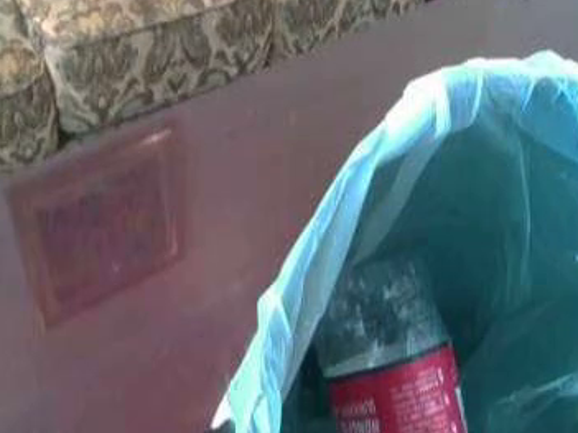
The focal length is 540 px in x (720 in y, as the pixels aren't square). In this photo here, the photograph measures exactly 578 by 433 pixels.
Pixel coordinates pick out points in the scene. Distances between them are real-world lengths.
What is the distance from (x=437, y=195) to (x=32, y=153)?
0.995 m

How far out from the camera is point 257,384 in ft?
0.654

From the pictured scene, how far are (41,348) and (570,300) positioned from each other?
482 millimetres

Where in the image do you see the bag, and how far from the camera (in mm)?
(452, 160), 275 mm

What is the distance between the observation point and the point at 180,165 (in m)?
0.759

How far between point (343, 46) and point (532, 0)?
1.391 ft

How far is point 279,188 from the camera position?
738 mm

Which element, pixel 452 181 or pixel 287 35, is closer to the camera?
pixel 452 181

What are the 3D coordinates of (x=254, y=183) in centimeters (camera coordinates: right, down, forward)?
(-5.1, -3.4, 74.2)

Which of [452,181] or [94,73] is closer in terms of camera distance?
[452,181]

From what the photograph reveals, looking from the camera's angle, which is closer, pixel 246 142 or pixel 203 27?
pixel 246 142

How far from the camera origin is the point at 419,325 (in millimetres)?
267

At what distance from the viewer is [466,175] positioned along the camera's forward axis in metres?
0.280

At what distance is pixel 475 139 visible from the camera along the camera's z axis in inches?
10.64

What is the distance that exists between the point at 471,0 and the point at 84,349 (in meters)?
0.937

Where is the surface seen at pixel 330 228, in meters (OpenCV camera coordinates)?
(0.015, 0.004, 0.221)

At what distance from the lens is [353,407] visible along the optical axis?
0.263 m

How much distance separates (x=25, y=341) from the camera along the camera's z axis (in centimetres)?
54.4

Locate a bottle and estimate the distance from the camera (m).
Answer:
[402,414], 0.258 m
